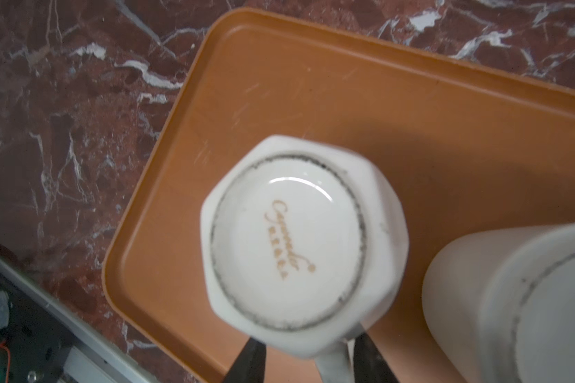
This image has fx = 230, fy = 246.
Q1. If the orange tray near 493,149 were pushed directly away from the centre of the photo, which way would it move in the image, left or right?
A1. right

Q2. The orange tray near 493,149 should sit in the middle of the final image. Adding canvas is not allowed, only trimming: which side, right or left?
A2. left

